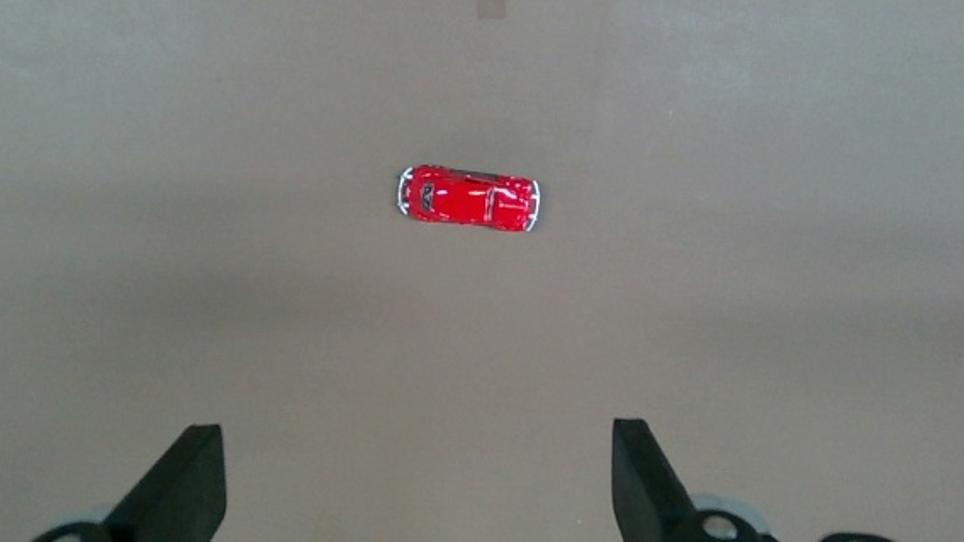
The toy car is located 37.2 centimeters from the end effector's fingertips.
